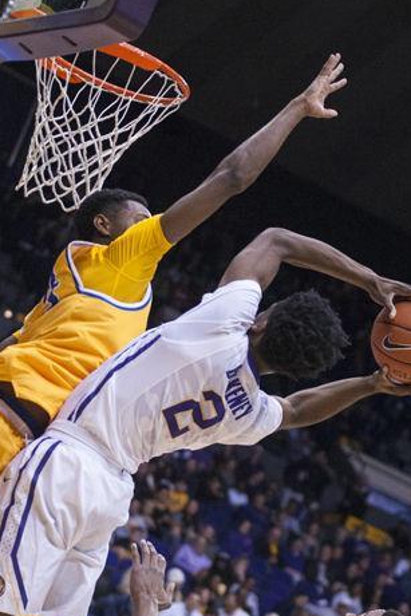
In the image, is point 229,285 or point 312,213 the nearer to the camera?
point 229,285

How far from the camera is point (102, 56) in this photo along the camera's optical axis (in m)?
8.18

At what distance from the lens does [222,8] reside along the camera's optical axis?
56.9 ft

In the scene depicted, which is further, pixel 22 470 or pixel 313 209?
pixel 313 209

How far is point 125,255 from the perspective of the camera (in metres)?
4.86

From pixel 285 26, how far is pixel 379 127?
1.84 m

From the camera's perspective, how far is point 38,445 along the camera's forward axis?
4406 millimetres

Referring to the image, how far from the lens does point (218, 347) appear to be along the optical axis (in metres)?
4.49

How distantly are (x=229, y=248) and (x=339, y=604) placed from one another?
5.81 metres

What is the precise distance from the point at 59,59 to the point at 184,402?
3.75 m

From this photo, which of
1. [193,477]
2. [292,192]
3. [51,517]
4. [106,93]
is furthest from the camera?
[292,192]

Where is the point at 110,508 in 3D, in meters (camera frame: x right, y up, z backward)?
(-0.29, -0.61, -4.43)

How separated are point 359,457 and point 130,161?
16.4ft

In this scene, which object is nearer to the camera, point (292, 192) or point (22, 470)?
point (22, 470)

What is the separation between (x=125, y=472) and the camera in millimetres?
4570

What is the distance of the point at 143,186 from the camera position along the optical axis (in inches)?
746

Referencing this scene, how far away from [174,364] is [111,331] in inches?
18.5

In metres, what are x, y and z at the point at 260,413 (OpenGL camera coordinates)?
(0.18, -0.34, -4.68)

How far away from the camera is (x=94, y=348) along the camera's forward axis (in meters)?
4.81

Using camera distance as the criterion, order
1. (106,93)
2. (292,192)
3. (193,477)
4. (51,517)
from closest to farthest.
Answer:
(51,517) → (106,93) → (193,477) → (292,192)

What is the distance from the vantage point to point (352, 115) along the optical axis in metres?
18.3

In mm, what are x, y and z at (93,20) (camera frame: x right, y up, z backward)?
(-373, 946, -4896)

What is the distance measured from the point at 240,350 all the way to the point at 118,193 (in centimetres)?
107
